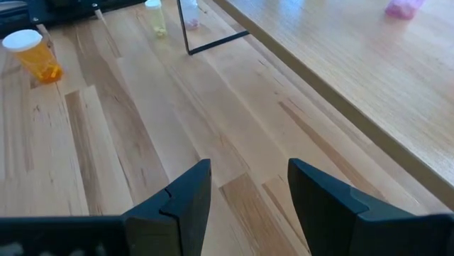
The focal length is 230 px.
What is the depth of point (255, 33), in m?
0.19
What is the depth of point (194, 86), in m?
0.35
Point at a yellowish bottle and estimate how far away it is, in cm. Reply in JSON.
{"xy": [158, 28], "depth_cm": 42.3}
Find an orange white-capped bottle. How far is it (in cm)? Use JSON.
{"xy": [24, 43], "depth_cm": 31.6}
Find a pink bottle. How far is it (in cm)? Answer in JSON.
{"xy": [406, 11], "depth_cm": 18.6}
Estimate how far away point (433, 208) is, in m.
0.24
